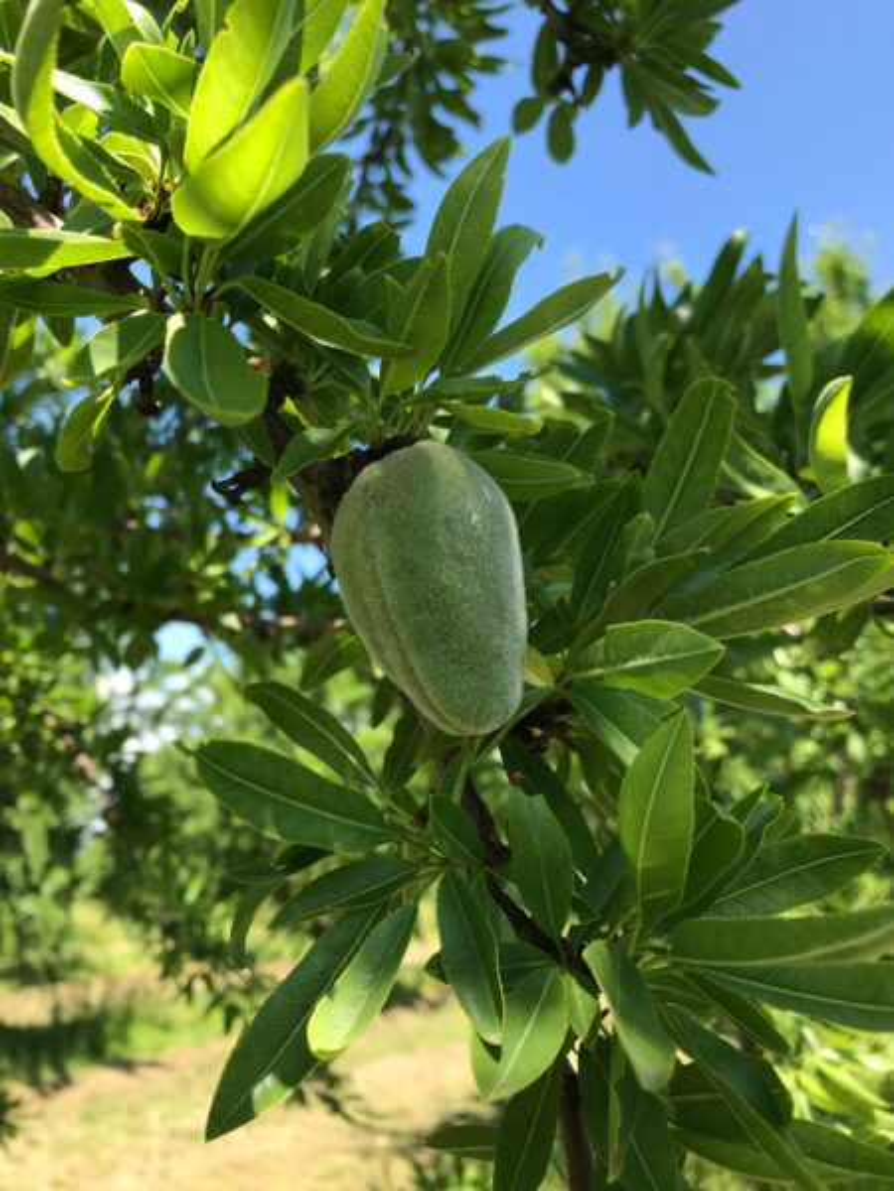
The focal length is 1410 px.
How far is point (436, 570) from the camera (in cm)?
19.8
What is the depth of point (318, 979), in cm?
21.3
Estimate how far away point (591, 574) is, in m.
0.238
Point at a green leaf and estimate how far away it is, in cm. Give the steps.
Location: (283, 1031)
Edge pixels: (211, 1140), (366, 910)
Size in the image = sqrt((366 - 211)^2 + (1140 - 910)^2) = 277 px
Physical size: about 4.0 cm
Depth = focal length * physical size / size in the image = 1410 * 4.0 / 277 = 20.4 cm
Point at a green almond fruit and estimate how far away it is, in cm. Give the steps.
Location: (436, 584)
Edge pixels: (398, 451), (479, 733)
Size in the image = sqrt((479 - 398)^2 + (733 - 451)^2) = 293 px
Physical size: about 4.2 cm
Depth = focal length * physical size / size in the image = 1410 * 4.2 / 293 = 20.2 cm
